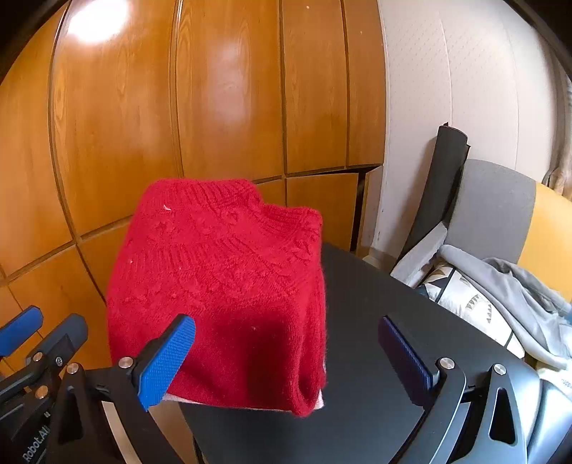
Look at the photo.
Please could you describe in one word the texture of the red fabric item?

Knitted

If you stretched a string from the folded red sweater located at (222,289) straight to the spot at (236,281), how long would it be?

1.5 cm

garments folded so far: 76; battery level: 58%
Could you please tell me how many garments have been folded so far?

So far, 76 garments have been folded.

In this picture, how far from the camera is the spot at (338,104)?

79.5 cm

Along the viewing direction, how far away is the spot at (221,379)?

17.0 cm

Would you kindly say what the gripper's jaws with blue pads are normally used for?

They are normally used for grasping and holding objects.

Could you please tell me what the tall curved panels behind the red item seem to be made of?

Varnished wood

